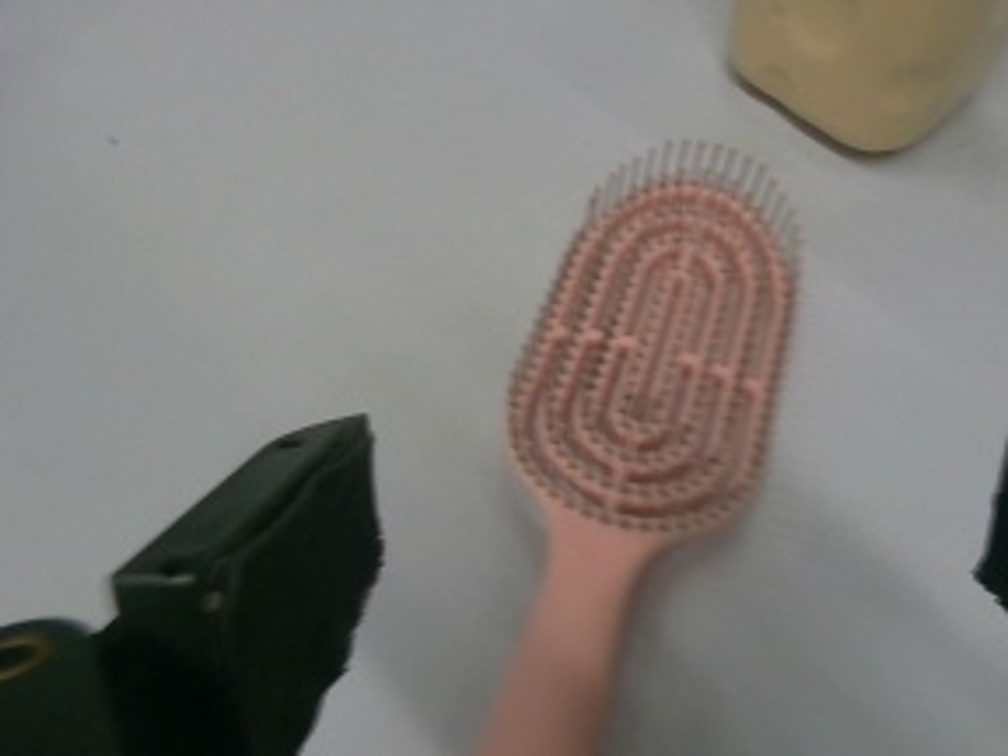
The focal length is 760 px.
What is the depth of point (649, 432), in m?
0.208
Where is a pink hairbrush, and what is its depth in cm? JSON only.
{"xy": [649, 369], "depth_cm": 22.0}
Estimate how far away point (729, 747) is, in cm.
18.0
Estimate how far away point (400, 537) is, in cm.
19.9
